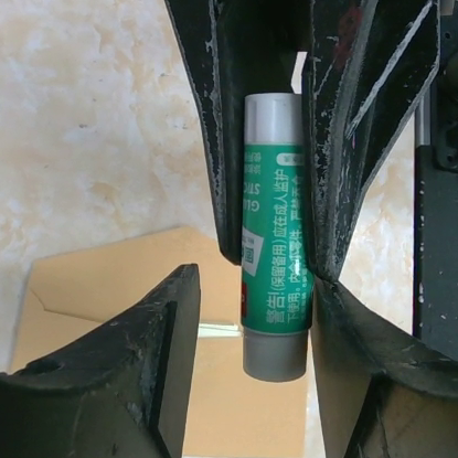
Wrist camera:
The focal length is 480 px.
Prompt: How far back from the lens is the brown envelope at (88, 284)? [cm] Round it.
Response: 36 centimetres

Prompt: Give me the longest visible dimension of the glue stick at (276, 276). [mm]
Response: 72 millimetres

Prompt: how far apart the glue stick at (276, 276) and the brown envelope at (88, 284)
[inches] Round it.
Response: 11 inches

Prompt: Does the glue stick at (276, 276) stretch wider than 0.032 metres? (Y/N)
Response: N

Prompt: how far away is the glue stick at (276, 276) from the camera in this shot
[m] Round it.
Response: 0.12 metres

